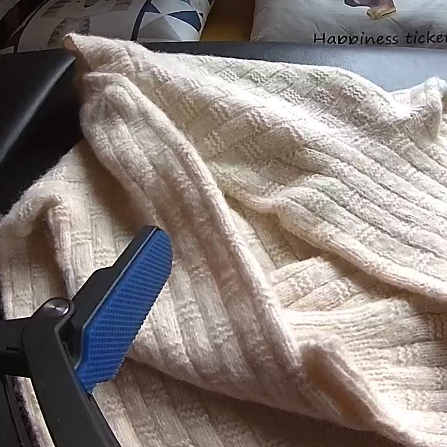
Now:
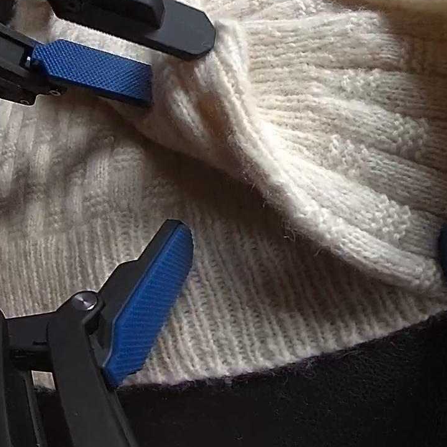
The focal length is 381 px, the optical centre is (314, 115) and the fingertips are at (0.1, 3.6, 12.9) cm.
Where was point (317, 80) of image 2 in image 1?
[382, 358]
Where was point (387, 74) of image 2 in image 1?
[423, 345]
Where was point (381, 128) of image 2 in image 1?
[431, 379]
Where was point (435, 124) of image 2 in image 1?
out of view
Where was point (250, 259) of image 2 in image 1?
out of view
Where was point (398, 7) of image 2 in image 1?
[421, 296]
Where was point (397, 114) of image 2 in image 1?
[435, 367]
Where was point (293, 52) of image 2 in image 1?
[358, 340]
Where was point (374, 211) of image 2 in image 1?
[441, 422]
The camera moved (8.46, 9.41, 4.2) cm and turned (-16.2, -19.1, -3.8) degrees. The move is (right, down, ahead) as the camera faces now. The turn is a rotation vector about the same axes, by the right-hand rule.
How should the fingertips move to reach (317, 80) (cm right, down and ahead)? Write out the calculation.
In image 1: (382, 358)
Lens distortion: significant, but it mostly cancels in the depth
With the camera's turn undone = (382, 358) rotated by (16.2, 19.1, 3.8) degrees = (495, 251)
Parallax in x = 495 - 317 = 178 px
Pixels from centre = 495 - 314 = 181 px
Depth = (focal length · move right - pixels from centre · move ahead) / parallax = (381 · 8.46 - 181 · 4.2) / 178 = (3223.26 - 760.2) / 178 = 2463.06 / 178 = 13.8 cm
Right of the camera = (x - centre x) · depth / focal length = (317 - 314) · 13.8 / 381 = 0.1 cm
Down from the camera = (y - centre y) · depth / focal length = (80 - 115) · 13.8 / 381 = -1.3 cm
From the fingertips = (right, down, depth) - fingertips = (0.1, -1.3, 13.8) - (0.1, 3.6, 12.9) = (0.0, -4.9, 0.9) cm
Between the fingers? no
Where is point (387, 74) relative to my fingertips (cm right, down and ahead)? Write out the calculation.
In image 1: (423, 345)
Lens distortion: too large to triangulate
Depth ≈ 13.0 cm
Right of the camera = (x - centre x) · depth / focal length = (387 - 314) · 13.0 / 381 = 2.5 cm
Down from the camera = (y - centre y) · depth / focal length = (74 - 115) · 13.0 / 381 = -1.4 cm
From the fingertips = (right, down, depth) - fingertips = (2.5, -1.4, 13.0) - (0.1, 3.6, 12.9) = (2.4, -5.0, 0.1) cm
Between the fingers? no
